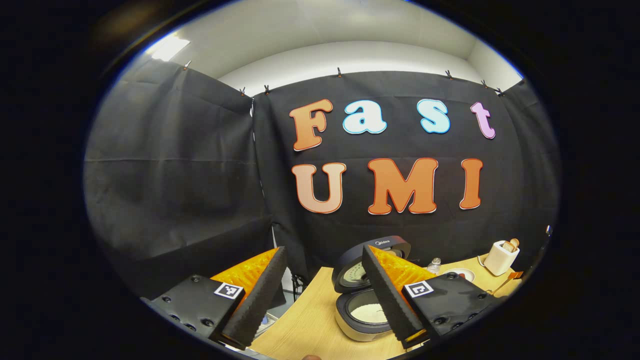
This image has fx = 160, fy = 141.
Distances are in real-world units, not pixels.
pixel (332, 121) ↔ pixel (360, 151) distance	24.1 cm.
estimated depth of pixel (332, 121)	79.6 cm.
pixel (286, 216) vs pixel (209, 175) closest	Pixel (209, 175).
pixel (360, 151) observed depth	75.1 cm.
